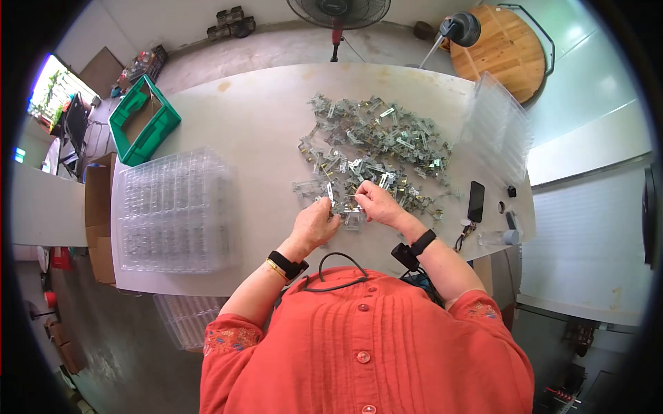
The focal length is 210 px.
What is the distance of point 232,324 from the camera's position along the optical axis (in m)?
0.293

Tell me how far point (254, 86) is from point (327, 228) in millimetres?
700

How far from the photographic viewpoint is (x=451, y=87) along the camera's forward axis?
818 mm

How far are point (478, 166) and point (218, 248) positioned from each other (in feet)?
3.239

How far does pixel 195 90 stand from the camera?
704 mm

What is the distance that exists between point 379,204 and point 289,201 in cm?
33.3

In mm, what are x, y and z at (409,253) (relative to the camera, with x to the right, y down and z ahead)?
(159, 82, 431)

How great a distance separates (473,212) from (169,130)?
4.385 ft

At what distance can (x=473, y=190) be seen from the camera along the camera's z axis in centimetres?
75.4

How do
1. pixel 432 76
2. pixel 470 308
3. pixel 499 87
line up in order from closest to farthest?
1. pixel 470 308
2. pixel 499 87
3. pixel 432 76

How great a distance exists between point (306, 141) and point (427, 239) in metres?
0.514

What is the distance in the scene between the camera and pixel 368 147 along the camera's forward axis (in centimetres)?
71.3

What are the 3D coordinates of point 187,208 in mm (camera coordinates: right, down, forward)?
(-389, -17, 462)

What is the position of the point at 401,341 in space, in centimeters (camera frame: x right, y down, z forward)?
(6.6, 12.7, 17.8)

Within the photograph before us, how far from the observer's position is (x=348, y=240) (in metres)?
0.681

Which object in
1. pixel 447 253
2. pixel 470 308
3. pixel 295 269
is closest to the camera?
pixel 470 308

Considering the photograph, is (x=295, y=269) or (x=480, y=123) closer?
(x=295, y=269)

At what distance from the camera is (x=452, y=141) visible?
75.1 cm

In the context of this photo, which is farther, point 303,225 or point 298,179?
point 298,179

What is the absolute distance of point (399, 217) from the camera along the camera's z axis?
16.89 inches

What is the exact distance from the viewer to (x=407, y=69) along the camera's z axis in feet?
2.646

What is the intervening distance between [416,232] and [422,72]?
2.932 ft

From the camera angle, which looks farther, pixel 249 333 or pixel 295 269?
pixel 295 269
